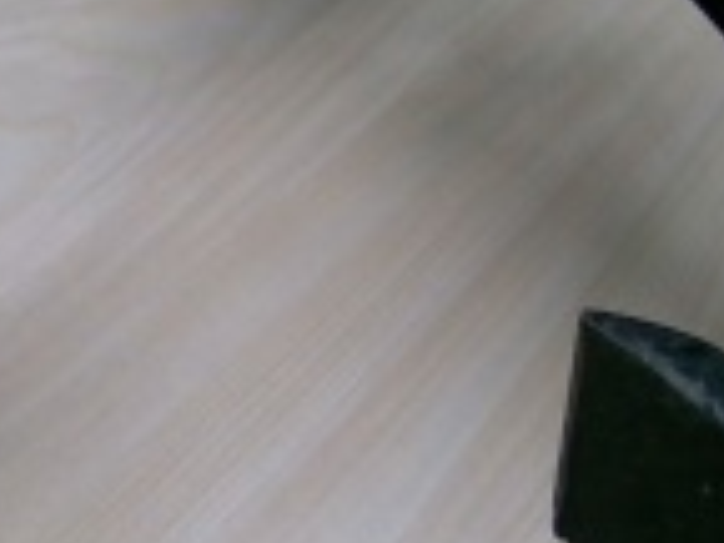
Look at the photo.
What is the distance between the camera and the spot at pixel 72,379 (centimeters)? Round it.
23
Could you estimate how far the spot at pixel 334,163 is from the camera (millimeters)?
307
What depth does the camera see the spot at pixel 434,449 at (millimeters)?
279
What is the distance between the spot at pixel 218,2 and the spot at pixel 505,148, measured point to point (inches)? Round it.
4
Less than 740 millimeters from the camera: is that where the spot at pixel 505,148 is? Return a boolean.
true
